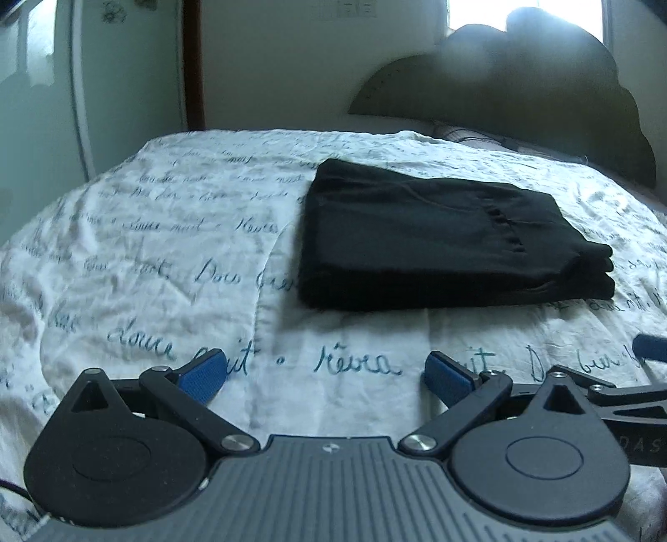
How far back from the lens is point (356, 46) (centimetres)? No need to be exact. 107 cm
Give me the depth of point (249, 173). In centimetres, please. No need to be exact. 37 cm
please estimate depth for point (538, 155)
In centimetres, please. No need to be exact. 95 cm
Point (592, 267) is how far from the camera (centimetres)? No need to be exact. 20 cm
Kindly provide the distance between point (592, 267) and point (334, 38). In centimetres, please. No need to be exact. 137 cm
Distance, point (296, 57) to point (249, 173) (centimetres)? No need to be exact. 114 cm
